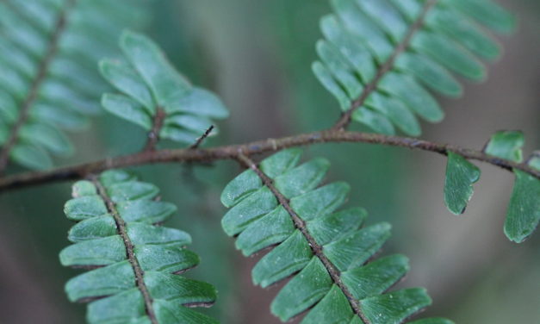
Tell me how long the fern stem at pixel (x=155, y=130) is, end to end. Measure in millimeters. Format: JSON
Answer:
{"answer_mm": 10}
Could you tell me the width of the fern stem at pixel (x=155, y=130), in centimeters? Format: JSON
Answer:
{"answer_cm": 0.2}
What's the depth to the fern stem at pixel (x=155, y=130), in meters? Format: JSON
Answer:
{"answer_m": 0.191}
